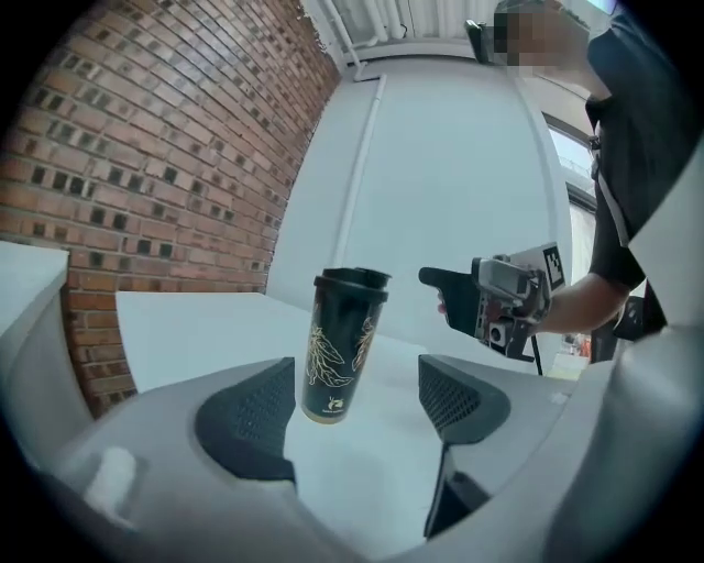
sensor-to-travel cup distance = 16 cm
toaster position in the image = Not found
